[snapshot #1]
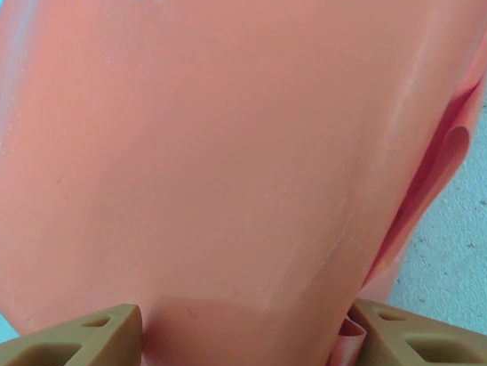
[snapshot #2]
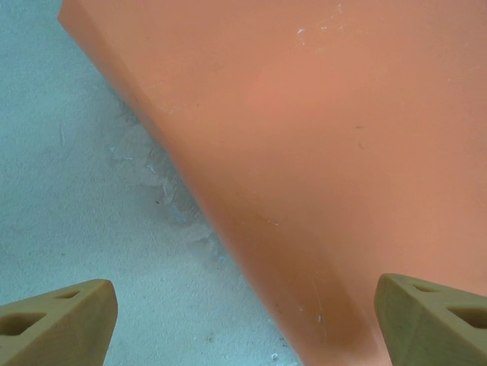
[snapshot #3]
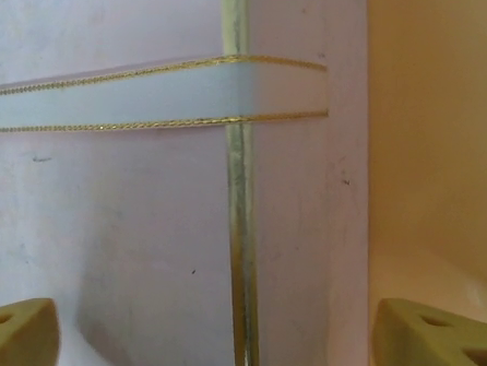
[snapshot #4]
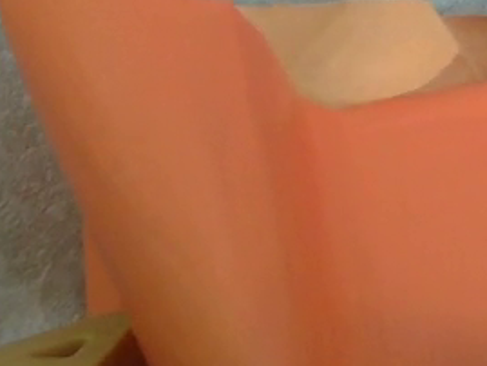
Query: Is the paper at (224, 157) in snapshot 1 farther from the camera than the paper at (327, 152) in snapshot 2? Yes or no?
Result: No
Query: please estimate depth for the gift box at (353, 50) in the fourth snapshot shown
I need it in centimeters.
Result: ~13.5 centimetres
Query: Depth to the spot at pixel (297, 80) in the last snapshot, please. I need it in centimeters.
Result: ~12.9 centimetres
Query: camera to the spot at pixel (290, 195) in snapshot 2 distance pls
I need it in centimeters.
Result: ~11.6 centimetres
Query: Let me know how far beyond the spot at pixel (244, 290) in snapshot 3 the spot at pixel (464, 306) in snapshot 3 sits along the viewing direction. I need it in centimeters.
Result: ~4.9 centimetres
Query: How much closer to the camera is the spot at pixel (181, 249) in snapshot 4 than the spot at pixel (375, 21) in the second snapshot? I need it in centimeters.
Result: 4.8 centimetres
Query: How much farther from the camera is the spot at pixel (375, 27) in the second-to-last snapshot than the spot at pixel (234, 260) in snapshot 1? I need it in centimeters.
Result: 3.9 centimetres
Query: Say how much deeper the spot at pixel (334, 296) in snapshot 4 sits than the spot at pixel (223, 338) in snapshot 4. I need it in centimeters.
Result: ~4.1 centimetres
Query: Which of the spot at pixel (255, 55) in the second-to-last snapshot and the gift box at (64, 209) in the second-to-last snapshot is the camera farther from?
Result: The gift box at (64, 209) in the second-to-last snapshot
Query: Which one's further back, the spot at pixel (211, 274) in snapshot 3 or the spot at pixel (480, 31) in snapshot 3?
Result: The spot at pixel (480, 31) in snapshot 3
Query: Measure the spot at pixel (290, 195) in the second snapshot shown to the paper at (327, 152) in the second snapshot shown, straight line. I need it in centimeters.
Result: ~2.3 centimetres
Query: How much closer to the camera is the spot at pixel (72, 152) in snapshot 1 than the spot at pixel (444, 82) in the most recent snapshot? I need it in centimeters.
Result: 3.0 centimetres
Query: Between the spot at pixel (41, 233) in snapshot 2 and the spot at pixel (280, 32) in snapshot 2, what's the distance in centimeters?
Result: ~15.7 centimetres
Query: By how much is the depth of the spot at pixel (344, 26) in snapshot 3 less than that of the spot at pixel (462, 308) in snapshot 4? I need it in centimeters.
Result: 3.4 centimetres
